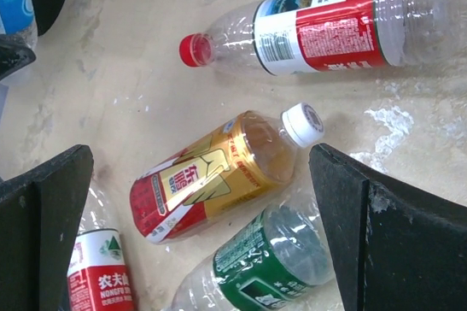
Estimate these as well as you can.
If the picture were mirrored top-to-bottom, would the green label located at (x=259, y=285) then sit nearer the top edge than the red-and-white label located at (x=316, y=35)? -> yes
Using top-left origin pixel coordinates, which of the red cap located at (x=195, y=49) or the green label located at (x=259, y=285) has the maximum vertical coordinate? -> the green label
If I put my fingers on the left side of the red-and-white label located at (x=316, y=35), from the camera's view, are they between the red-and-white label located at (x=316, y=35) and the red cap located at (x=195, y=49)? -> yes
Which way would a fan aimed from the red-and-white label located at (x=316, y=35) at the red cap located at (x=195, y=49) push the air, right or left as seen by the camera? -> left
